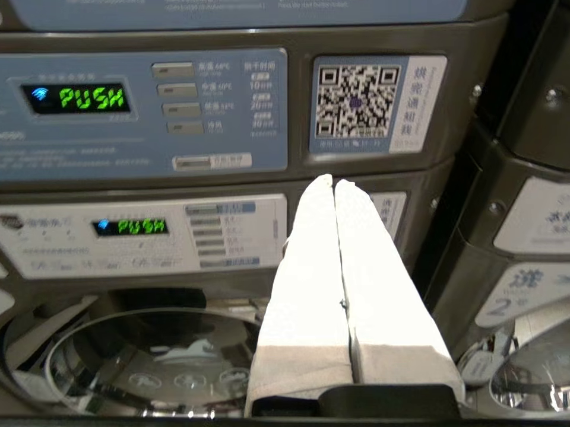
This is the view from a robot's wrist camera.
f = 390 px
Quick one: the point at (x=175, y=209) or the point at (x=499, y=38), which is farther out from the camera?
point at (x=175, y=209)
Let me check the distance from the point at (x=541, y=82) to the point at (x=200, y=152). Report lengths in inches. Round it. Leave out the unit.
12
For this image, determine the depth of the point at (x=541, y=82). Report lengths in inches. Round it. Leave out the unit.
13
